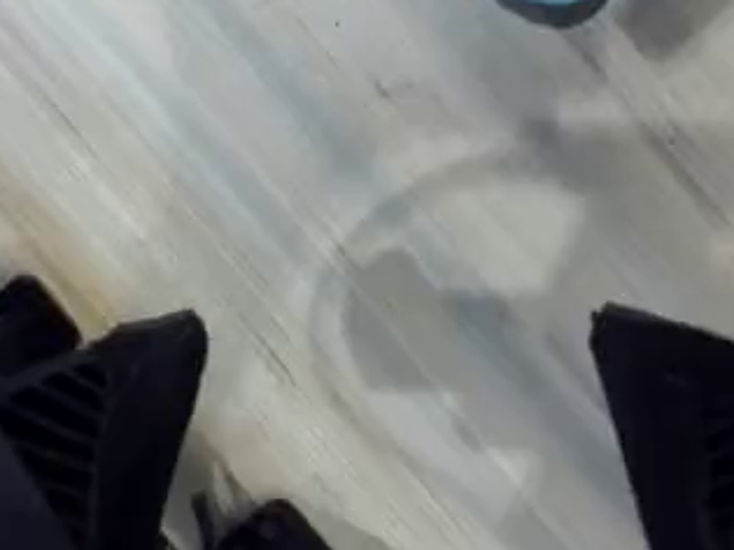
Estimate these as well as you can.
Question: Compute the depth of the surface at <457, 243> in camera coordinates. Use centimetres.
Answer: 39.1 cm.

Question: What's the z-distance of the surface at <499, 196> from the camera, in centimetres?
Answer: 38.3 cm.

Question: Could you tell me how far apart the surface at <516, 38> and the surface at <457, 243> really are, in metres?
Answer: 0.094 m.

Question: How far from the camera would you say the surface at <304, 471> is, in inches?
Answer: 17.0 in.

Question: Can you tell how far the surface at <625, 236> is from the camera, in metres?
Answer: 0.375 m.

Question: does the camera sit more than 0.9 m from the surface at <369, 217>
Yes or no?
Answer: No.

